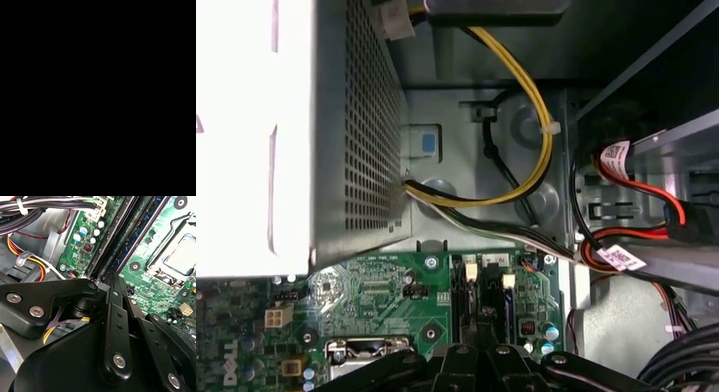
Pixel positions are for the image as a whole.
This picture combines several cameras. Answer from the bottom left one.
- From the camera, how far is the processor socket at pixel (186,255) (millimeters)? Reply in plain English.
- About 168 millimeters from the camera.
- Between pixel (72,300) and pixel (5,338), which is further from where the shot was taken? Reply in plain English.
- It's pixel (72,300).
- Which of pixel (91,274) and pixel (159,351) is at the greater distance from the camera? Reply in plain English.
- The farther one is pixel (91,274).
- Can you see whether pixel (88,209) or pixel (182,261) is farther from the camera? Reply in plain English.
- The farther one is pixel (182,261).
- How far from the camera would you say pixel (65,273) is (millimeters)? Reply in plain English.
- Roughly 197 millimeters from the viewpoint.
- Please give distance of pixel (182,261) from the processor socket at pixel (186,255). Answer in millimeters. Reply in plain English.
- Close to 8 millimeters.
